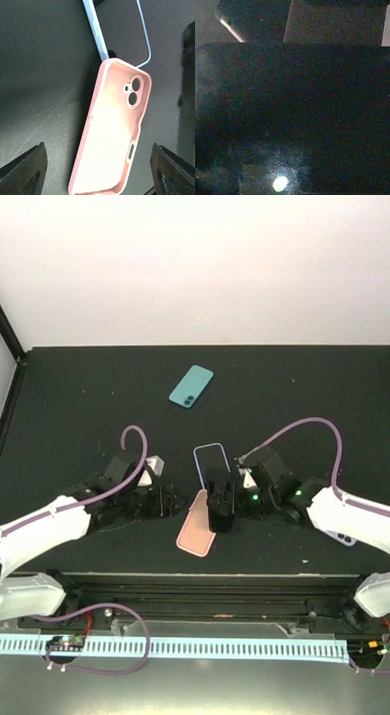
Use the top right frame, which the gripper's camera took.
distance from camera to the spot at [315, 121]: 0.08 m
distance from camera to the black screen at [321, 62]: 0.08 m
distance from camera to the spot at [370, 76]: 0.08 m
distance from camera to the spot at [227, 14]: 0.08 m
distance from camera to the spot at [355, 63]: 0.08 m
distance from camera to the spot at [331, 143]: 0.09 m
